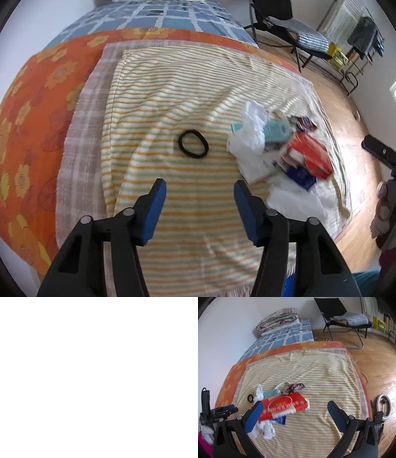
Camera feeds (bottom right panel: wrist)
camera depth of pixel (331,359) = 12in
measured distance pixel (323,392) to the striped blanket @ (321,373) = 3in
pixel (330,396) z-depth = 9in
more remote of the striped blanket @ (321,373) and pixel (239,362) = Pixel (239,362)
front-most of pixel (323,392), pixel (246,406) = Pixel (323,392)
pixel (246,406) → pixel (330,396) length = 14in
